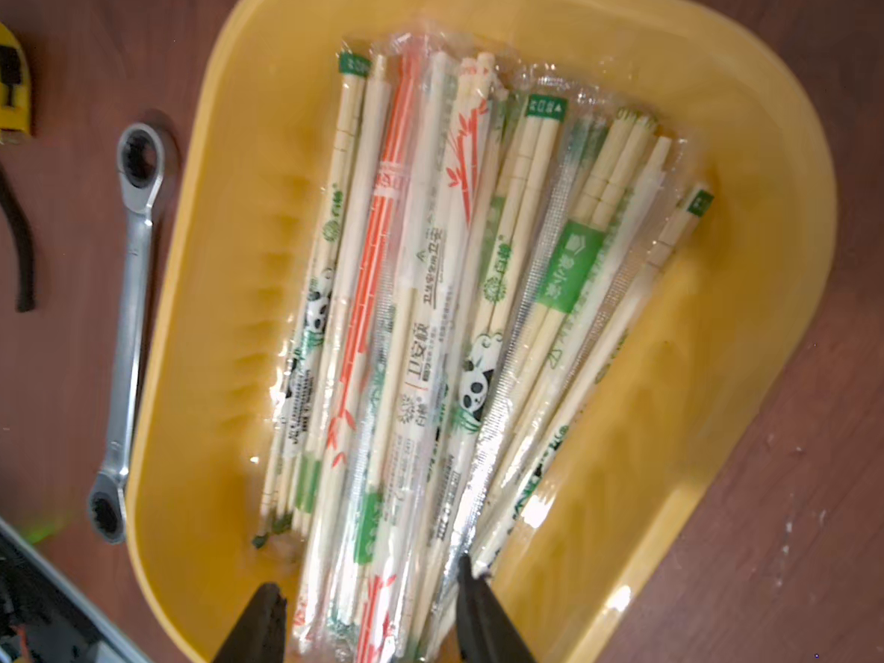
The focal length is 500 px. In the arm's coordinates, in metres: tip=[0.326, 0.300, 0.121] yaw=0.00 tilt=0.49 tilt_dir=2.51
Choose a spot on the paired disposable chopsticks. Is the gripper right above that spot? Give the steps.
Paired disposable chopsticks: at (428, 290)
Going straight down, the gripper lands at: (489, 438)
Offset right in the image: about -0.023 m
Offset up in the image: about 0.048 m
Image right, in the arm's axes = (cos(yaw), sin(yaw)) = (cos(0.00), sin(0.00)) = (1.000, 0.000)
Image up, in the arm's axes = (-sin(yaw), cos(yaw)) = (0.000, 1.000)
Move = offset right * image right + offset up * image up = -0.023 * (1.000, 0.000) + 0.048 * (0.000, 1.000) = (-0.023, 0.048) m
Target = tip + move = (0.326, 0.300) + (-0.023, 0.048) = (0.303, 0.348) m
Distance to move = sqrt((-0.023)^2 + 0.048^2) = 0.053 m
Lined up (within 0.02 m)? 0.053 >= 0.02, so no
